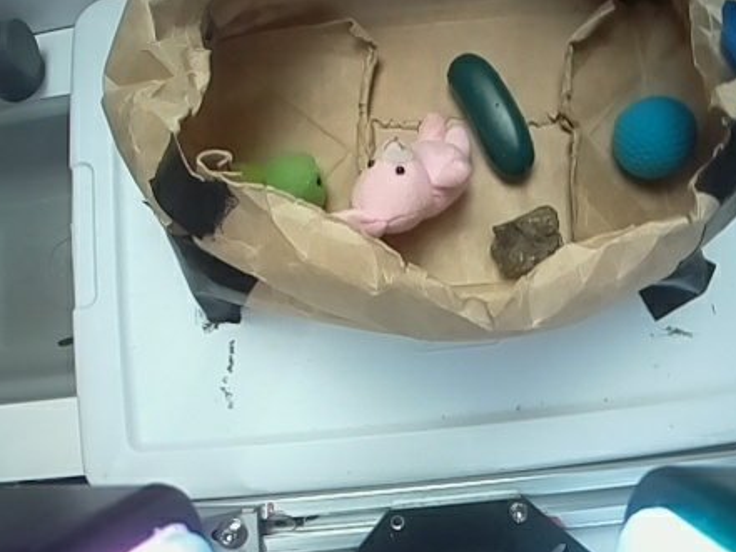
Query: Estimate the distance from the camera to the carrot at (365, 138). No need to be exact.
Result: not in view
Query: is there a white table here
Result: yes
